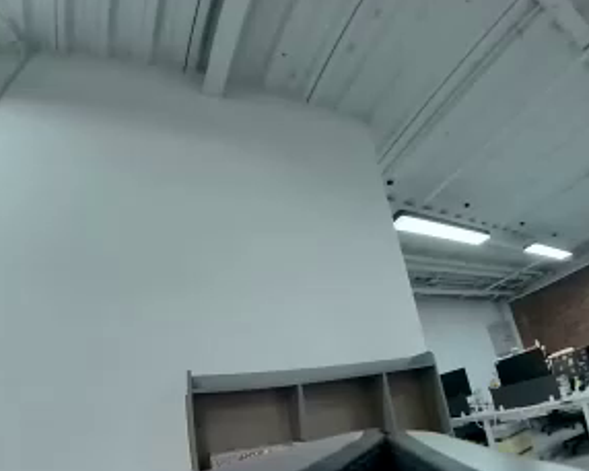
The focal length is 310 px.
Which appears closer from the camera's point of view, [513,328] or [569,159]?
[569,159]

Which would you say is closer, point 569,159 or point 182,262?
point 182,262

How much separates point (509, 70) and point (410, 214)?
1268 mm

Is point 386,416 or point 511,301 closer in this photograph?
point 386,416

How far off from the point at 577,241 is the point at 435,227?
3.52 metres

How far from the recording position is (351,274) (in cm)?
133.2

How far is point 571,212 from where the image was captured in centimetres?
301.3

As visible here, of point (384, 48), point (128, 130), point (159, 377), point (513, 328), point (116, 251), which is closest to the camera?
point (159, 377)

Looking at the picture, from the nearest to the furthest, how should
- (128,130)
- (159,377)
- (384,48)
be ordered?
(159,377) → (128,130) → (384,48)

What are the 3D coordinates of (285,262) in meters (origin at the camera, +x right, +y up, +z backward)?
(-0.039, -0.106, -1.259)

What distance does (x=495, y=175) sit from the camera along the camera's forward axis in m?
2.55

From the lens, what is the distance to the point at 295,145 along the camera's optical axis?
5.488ft

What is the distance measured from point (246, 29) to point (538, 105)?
206.9cm

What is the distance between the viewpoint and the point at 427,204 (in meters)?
2.93

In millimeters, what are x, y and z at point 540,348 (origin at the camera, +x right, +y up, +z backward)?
(2257, -1046, -2176)

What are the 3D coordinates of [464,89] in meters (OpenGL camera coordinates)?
(1.073, 1.022, -1.798)

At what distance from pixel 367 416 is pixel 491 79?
216.6 centimetres

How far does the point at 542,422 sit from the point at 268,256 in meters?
4.60

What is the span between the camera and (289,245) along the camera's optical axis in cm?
131.0

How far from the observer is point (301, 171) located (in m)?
1.58

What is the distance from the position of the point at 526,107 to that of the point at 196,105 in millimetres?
2216

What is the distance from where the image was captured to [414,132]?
2161mm

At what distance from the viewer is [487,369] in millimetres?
3972
